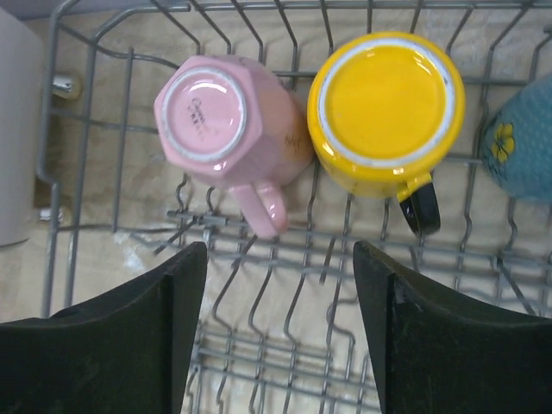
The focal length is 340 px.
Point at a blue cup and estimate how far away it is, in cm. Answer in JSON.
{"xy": [516, 140], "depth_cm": 19.3}
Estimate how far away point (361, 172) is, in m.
0.180
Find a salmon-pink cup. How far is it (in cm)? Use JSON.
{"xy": [230, 125], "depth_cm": 17.1}
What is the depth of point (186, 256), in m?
0.121
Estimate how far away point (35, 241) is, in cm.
35.0
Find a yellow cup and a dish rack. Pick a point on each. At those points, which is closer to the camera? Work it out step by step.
Yellow cup: pixel (388, 98), depth ≈ 17.8 cm
Dish rack: pixel (285, 370), depth ≈ 28.6 cm
Compare the depths: 17.8 < 28.6
Closer to the camera: yellow cup
